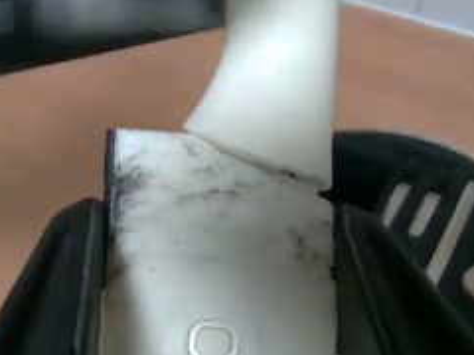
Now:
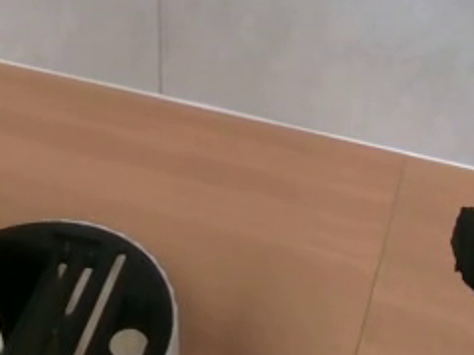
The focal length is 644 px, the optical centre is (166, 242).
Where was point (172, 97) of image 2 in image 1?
[432, 22]
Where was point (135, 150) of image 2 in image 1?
[387, 78]
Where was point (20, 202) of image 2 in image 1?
hidden
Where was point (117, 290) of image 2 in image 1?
out of view
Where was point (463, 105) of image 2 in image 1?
out of view
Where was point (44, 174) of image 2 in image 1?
hidden
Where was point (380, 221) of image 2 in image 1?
out of view
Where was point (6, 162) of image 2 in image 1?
hidden
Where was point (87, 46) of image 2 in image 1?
out of view
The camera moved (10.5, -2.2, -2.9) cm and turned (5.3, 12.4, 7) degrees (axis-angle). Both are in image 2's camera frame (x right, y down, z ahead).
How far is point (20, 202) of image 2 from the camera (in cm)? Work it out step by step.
Match in image 1: hidden, so can't triangulate
Depth ≈ 72.3 cm
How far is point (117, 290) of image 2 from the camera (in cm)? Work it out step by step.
Match in image 1: out of view, so can't triangulate
Depth ≈ 36.0 cm
